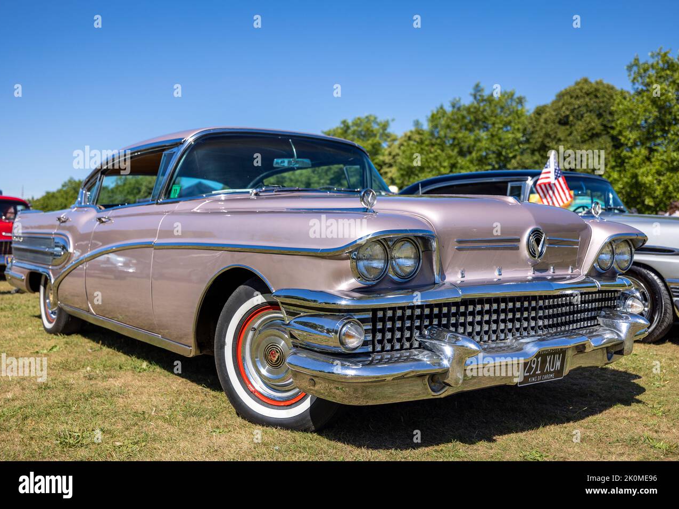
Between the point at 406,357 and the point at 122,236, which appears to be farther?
the point at 122,236

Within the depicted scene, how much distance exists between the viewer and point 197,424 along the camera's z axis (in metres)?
3.09

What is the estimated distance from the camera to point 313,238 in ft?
8.46

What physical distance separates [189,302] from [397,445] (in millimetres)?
1406

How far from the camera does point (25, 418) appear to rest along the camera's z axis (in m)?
3.22

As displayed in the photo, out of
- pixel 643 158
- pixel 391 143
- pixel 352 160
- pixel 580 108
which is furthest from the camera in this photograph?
pixel 391 143

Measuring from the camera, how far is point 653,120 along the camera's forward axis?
1784 centimetres

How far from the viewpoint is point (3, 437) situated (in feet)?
9.62

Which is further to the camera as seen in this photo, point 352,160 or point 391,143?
point 391,143

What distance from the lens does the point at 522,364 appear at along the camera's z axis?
2.70m

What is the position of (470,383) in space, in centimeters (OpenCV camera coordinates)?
(59, 58, 257)

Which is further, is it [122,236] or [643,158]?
[643,158]

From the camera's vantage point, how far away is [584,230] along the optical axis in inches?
135

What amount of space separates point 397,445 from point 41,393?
236 centimetres

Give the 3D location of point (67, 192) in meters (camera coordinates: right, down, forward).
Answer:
(-25.12, -5.75, 52.65)

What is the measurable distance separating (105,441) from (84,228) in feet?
7.76

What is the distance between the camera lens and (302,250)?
259 centimetres

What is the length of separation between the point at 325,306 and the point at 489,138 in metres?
27.6

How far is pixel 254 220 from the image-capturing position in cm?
297

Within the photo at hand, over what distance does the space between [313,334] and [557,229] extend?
5.34ft

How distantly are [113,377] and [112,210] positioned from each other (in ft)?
4.26

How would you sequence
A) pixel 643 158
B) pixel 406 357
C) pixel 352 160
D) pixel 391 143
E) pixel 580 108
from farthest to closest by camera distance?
pixel 391 143, pixel 580 108, pixel 643 158, pixel 352 160, pixel 406 357

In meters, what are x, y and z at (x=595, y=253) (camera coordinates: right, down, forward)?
(1.52, 0.00, 3.39)
